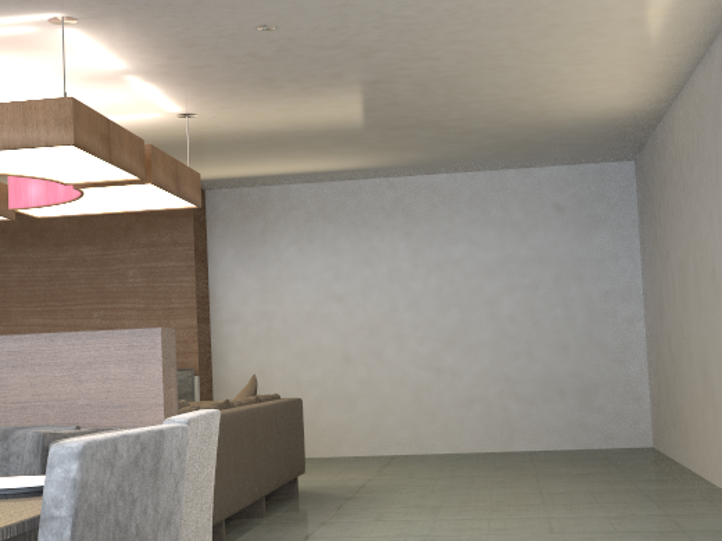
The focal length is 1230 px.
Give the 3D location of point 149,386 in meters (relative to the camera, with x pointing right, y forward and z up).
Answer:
(-0.83, 4.78, -0.46)

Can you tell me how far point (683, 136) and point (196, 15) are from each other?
12.1 feet

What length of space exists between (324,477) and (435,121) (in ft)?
8.95

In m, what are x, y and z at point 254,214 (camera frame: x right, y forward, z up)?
(-0.98, 11.29, 0.52)

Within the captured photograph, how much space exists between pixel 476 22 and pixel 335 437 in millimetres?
5663

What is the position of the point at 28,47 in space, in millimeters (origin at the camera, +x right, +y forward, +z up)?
(-1685, 6139, 1129)

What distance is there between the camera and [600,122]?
9.05 meters

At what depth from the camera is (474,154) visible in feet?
33.3

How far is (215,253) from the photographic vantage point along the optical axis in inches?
445

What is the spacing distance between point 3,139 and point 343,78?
2.27 metres

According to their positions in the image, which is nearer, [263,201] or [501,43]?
[501,43]

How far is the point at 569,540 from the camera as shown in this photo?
18.3 ft

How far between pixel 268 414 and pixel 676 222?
133 inches

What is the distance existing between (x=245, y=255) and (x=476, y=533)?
5790 mm

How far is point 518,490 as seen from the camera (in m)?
7.71

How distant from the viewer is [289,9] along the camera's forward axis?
5.74 meters

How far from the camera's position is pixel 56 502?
4.42 ft

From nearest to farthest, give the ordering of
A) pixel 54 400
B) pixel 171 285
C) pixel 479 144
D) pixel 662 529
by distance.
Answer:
pixel 54 400
pixel 662 529
pixel 479 144
pixel 171 285

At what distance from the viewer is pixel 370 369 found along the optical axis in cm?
1107

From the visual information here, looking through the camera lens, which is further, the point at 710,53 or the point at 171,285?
the point at 171,285

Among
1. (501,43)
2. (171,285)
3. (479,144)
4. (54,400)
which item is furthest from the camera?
(171,285)

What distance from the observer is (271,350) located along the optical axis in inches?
440

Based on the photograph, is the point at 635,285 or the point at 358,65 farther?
the point at 635,285
